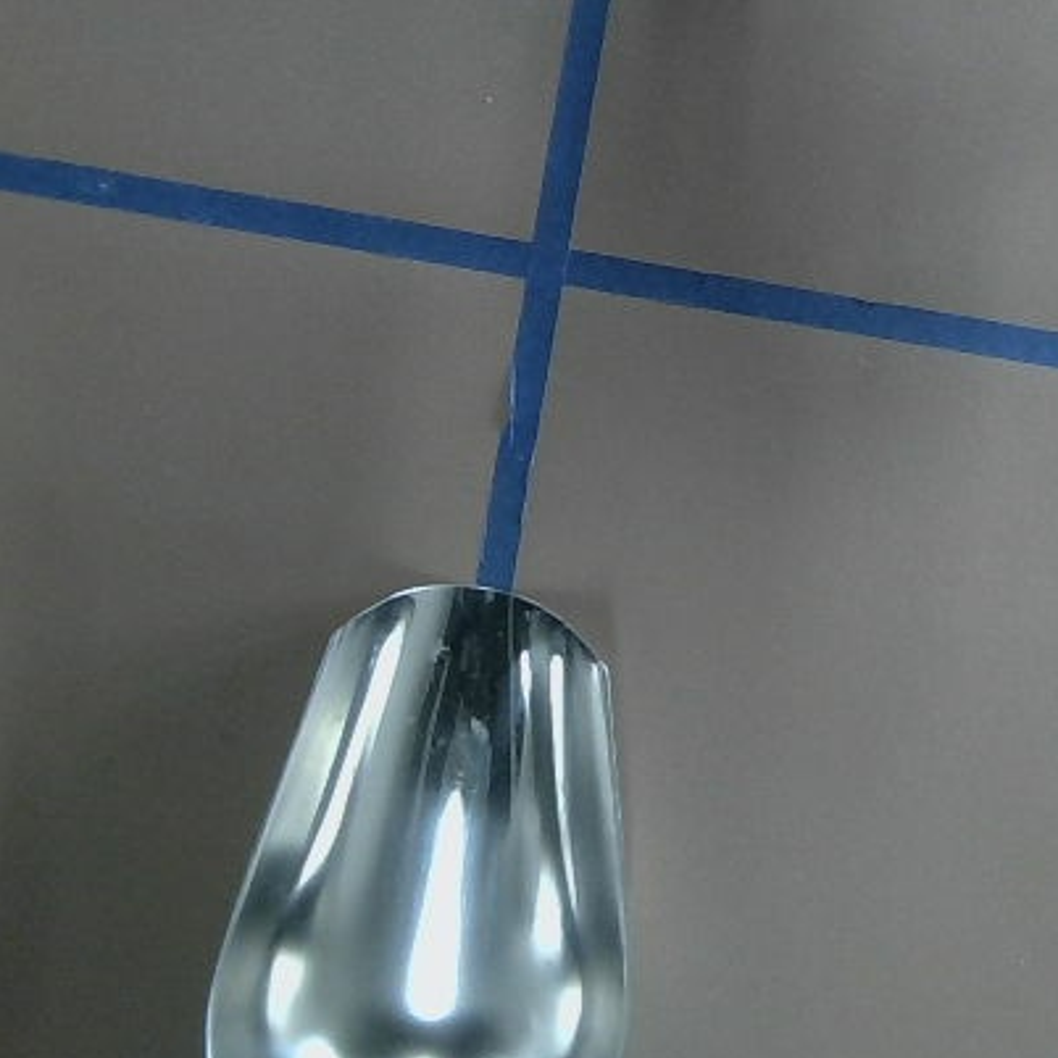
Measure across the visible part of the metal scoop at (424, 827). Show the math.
Real size ≈ 8.9 cm
Endpoints: (264, 827), (619, 827)
Apparent size = 619 − 264 = 355 px
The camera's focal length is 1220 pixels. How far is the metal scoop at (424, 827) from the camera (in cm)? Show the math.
Depth = focal length × real size ÷ apparent size = 1220 × 8.9 ÷ 355 = 30.6 cm
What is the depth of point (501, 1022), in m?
0.300
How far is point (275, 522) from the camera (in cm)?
32.2
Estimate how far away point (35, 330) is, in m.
0.318
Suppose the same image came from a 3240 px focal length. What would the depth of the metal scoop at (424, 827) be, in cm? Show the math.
Depth = focal length × real size ÷ apparent size = 3240 × 8.9 ÷ 355 = 81.2 cm
